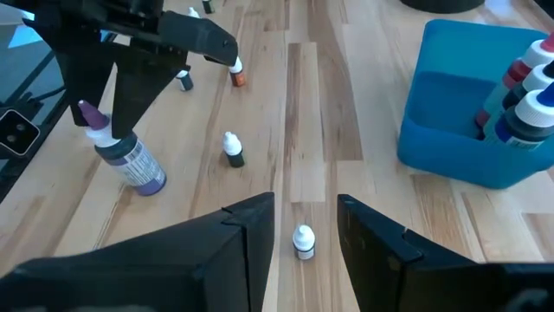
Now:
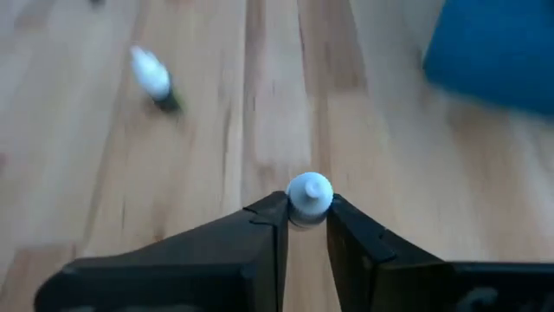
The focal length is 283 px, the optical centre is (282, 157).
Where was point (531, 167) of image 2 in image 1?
[462, 215]
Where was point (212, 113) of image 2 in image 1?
[263, 169]
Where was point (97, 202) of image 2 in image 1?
[191, 219]
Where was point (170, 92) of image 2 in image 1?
[240, 154]
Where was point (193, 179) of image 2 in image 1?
hidden
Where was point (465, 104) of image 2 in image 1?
[424, 173]
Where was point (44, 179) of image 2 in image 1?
[158, 203]
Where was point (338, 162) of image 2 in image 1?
hidden
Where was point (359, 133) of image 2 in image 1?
[356, 187]
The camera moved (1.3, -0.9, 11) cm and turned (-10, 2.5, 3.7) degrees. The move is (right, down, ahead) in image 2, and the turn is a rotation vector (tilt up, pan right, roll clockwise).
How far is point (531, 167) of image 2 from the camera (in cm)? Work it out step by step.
In image 1: (462, 215)
Lens distortion: small
With the camera's turn undone = (462, 215) rotated by (10, -2.5, -3.7) degrees = (444, 153)
Parallax in x = 444 − 531 = -87 px
Pixels from centre = 444 − 282 = 162 px
Depth = (focal length × move right − pixels from centre × move ahead) ÷ parallax = (283 × 1.3 − 162 × 11) ÷ (-87) = (367.9 − 1782) ÷ (-87) = -1414.1 ÷ (-87) = 16.3 cm
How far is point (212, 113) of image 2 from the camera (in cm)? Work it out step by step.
In image 1: (263, 169)
Lens distortion: small
With the camera's turn undone = (263, 169) rotated by (10, -2.5, -3.7) degrees = (250, 121)
Parallax in x = 250 − 212 = 38 px
Pixels from centre = 250 − 282 = -32 px
Depth = (focal length × move right − pixels from centre × move ahead) ÷ parallax = (283 × 1.3 − (-32) × 11) ÷ 38 = (367.9 − (-352)) ÷ 38 = 719.9 ÷ 38 = 18.9 cm
